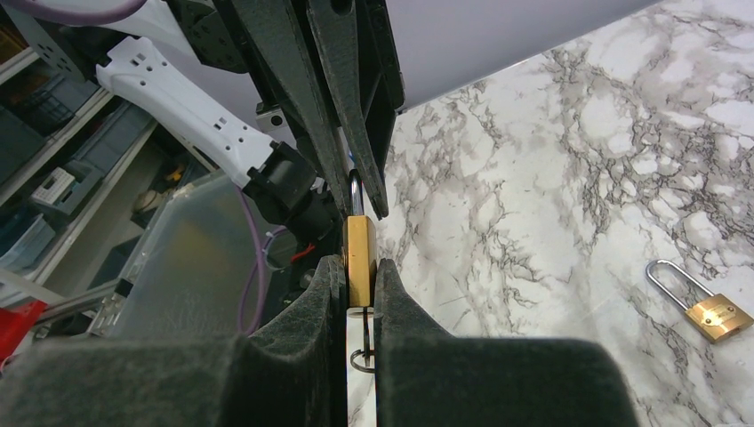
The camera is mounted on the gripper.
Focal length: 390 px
How far does the hand have to reach forward to get level with the brass padlock @ (716, 315)? 4.1 centimetres
Before grasping the brass padlock @ (716, 315), should you move the gripper right? yes
